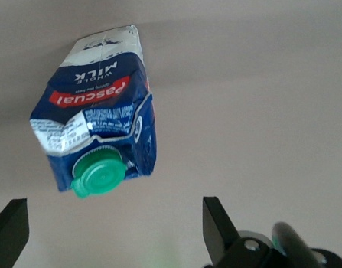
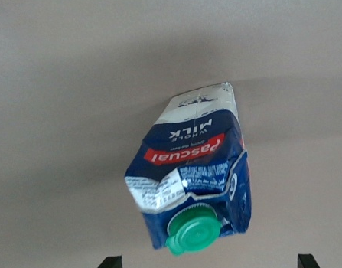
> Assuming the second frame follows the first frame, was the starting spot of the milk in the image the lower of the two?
No
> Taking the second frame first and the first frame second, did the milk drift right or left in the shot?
Left
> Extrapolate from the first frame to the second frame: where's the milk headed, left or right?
Right
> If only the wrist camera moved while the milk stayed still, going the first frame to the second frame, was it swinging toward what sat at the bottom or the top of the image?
The top
